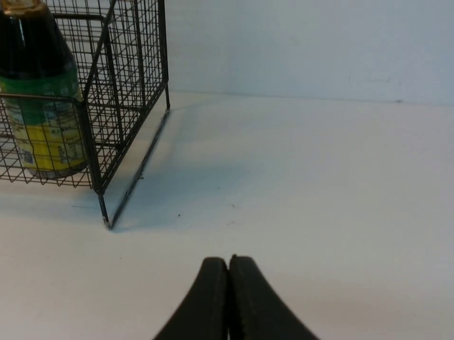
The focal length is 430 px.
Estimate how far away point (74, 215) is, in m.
0.39
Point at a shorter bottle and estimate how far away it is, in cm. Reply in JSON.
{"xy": [41, 109], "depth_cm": 31.5}
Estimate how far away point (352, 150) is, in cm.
47.2
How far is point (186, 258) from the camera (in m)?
0.34
